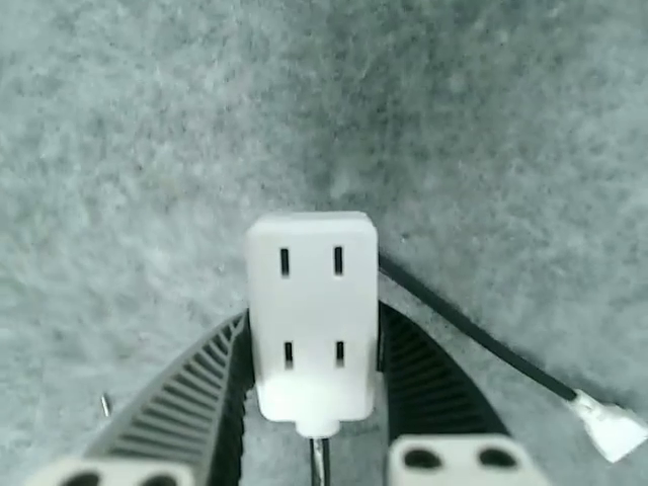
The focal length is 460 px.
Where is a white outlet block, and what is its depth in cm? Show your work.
Location: (312, 305)
Edge pixels: (251, 327), (378, 324)
Size in pixels = sqrt((378 - 251)^2 + (327 - 324)^2) = 127 px
True size ≈ 3.2 cm
Distance from the camera = focal length * true size / size in pixels = 460 * 3.2 / 127 = 11.6 cm
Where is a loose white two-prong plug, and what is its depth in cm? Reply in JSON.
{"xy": [613, 430], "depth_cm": 19.3}
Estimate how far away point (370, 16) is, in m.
0.13
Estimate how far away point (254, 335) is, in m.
0.12
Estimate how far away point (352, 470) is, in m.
0.22
